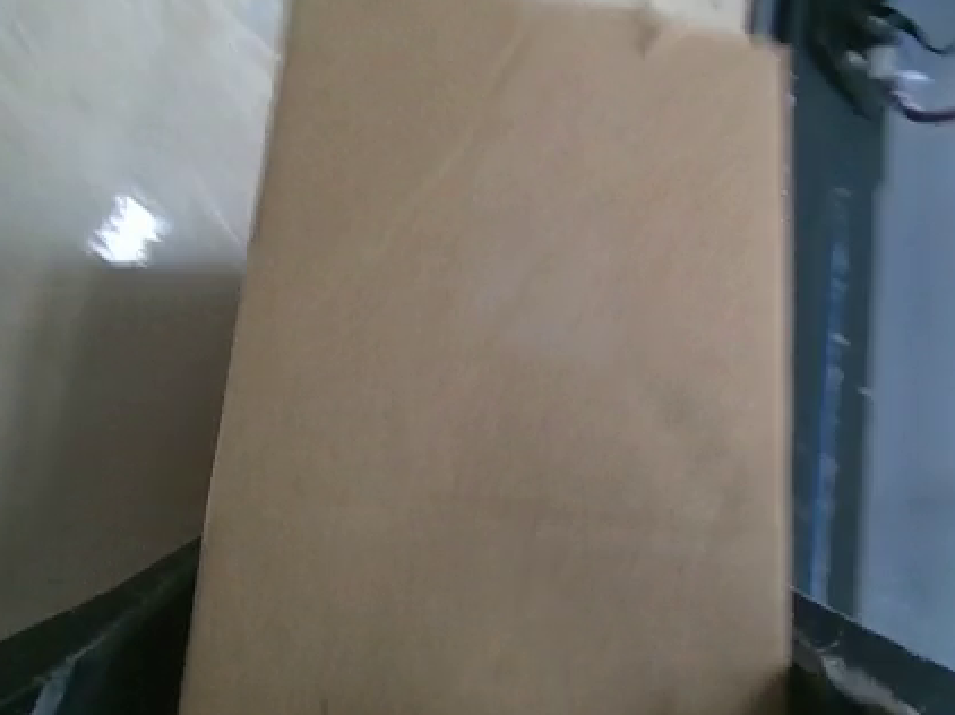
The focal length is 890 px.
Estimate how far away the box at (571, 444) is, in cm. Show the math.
Actual span ≈ 5.9 cm
Opposite edges: (223, 428), (786, 455)
Span in pixels = √((786 - 223)² + (455 - 428)²) = 564 px
Depth = focal length · actual span / span in pixels = 890 · 5.9 / 564 = 9.3 cm
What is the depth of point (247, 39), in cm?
19.7
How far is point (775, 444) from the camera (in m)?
0.10
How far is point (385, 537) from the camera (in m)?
0.09
